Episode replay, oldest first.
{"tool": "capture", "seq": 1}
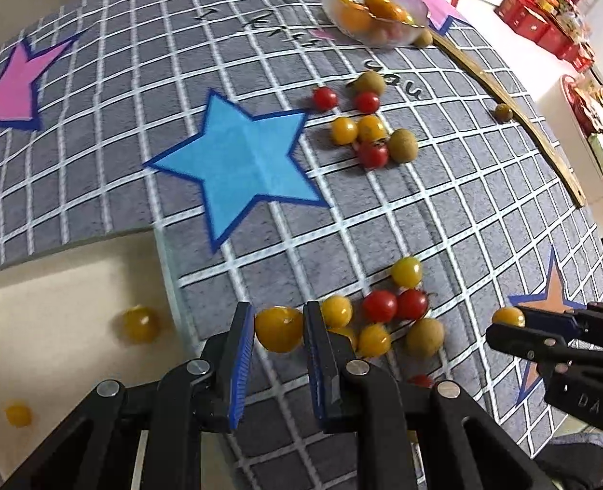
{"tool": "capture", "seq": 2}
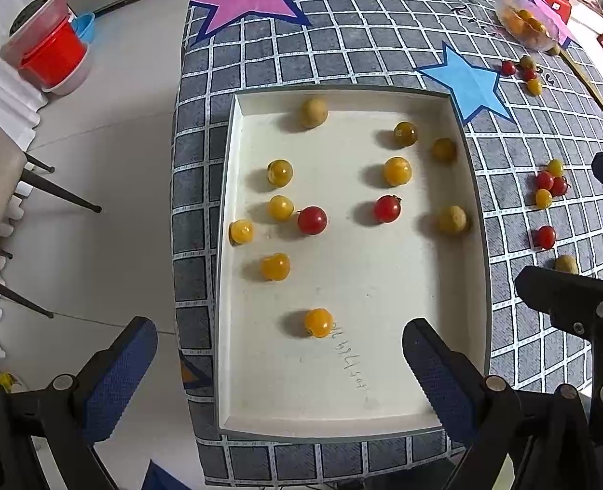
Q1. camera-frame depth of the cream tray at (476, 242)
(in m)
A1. 0.217 metres.

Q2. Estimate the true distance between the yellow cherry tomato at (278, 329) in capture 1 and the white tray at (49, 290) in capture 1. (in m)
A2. 0.178 metres.

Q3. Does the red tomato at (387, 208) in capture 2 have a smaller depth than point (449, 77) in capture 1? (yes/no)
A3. Yes.

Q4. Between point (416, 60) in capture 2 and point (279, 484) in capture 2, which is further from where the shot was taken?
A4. Point (416, 60) in capture 2.

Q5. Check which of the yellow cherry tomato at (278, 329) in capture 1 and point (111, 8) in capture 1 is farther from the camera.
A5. Point (111, 8) in capture 1.

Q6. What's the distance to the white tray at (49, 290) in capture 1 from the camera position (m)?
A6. 0.157 metres.

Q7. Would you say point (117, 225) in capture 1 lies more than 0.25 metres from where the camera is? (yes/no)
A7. No.

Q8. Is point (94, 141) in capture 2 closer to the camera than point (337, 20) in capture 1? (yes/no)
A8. No.

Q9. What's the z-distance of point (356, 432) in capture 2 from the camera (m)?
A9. 0.191 metres.

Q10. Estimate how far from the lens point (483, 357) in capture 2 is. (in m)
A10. 0.192 metres.

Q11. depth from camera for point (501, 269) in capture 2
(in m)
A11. 0.233 metres.

